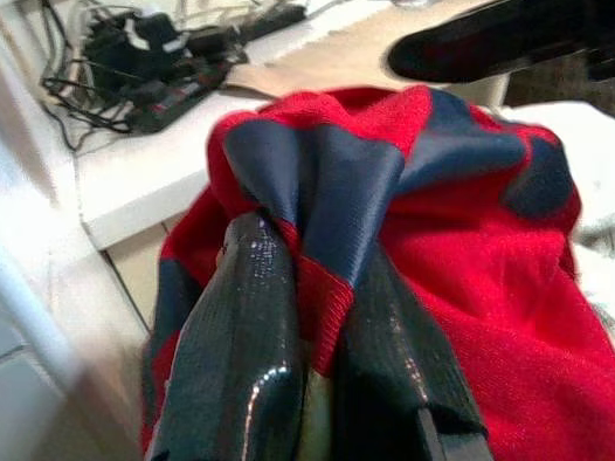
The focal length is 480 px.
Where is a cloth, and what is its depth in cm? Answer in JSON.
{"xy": [489, 252], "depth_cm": 11.7}
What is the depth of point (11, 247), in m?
0.211
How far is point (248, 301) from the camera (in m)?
0.063
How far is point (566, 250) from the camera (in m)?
0.134
